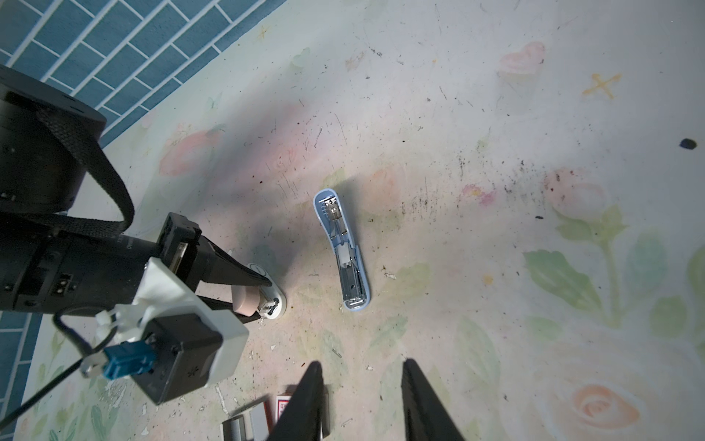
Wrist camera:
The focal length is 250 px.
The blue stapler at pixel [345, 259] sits one hundred fifty millimetres from the gripper's fingertips.
